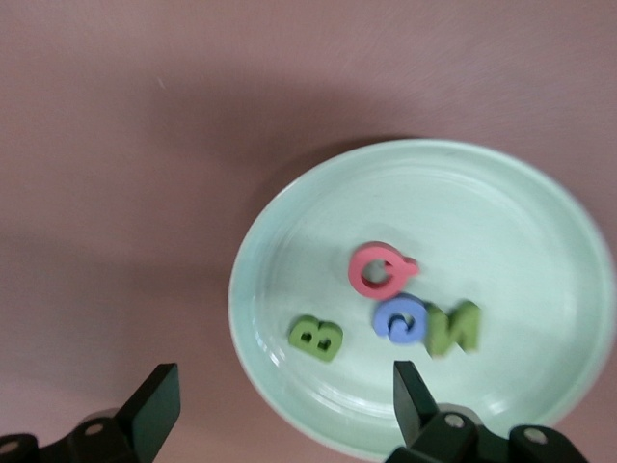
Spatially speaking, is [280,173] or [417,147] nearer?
[417,147]

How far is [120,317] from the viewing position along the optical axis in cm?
25.3

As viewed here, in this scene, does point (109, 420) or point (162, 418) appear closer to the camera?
point (109, 420)

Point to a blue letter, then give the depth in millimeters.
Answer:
(400,318), 216 millimeters

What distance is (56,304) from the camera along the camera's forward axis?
0.841ft

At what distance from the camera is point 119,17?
19.0 cm

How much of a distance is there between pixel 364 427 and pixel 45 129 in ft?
0.869

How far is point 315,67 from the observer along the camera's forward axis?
0.187 metres

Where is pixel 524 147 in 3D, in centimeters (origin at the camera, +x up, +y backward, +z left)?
(4.3, -18.6, -10.8)

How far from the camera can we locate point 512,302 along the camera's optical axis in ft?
0.684

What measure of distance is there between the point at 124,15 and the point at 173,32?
2.6cm

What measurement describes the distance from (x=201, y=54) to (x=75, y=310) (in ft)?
0.628

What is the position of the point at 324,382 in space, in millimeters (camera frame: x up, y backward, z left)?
(-97, -241, -9)

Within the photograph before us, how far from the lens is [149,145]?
0.691ft

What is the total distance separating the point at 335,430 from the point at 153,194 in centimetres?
18.4

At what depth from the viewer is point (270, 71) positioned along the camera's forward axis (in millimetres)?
190

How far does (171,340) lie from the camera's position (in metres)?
0.254

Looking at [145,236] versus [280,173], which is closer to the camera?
[280,173]
